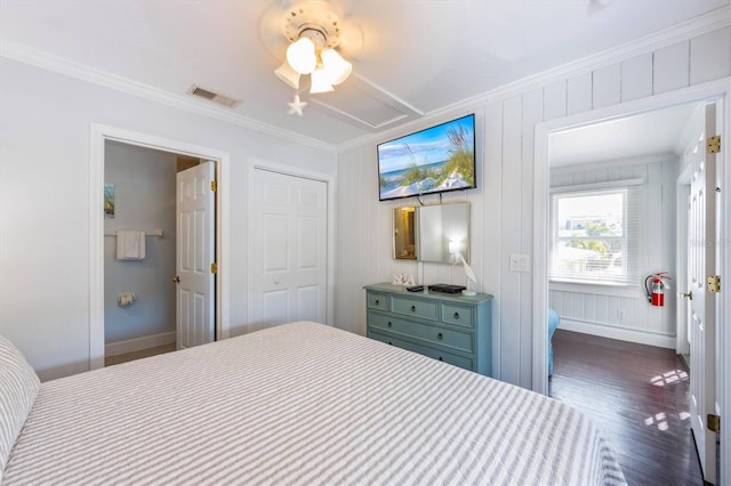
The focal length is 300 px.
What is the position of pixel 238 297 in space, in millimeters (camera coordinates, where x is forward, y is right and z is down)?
(2707, -1166, 497)

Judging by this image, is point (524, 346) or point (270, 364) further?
point (524, 346)

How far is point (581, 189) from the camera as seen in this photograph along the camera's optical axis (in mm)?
4371

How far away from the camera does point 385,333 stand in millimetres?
2633

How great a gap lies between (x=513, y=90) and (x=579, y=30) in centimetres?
56

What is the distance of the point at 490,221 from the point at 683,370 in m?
2.82

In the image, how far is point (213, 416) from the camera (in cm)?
100

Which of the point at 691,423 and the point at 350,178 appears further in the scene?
the point at 350,178

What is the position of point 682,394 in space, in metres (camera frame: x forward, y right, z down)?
(2.55, 2.73, 1.30)

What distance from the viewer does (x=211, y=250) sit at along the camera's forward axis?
2615mm

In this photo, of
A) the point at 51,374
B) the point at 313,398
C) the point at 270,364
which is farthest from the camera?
the point at 51,374

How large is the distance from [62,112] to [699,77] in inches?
145

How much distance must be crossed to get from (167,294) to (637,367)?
5491 millimetres

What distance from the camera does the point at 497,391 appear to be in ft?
3.79

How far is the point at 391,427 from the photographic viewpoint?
94 cm

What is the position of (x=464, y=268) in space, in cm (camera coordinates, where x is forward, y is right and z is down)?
(246, 82, 21)

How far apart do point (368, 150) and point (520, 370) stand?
8.10 ft

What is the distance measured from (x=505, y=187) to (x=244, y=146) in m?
2.29

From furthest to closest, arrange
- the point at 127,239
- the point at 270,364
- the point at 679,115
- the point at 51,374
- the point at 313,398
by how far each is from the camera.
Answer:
1. the point at 127,239
2. the point at 679,115
3. the point at 51,374
4. the point at 270,364
5. the point at 313,398

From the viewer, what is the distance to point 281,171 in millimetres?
3047

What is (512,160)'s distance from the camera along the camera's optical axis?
2.21m

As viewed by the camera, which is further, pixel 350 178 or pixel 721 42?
pixel 350 178

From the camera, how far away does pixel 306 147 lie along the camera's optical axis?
3248 mm
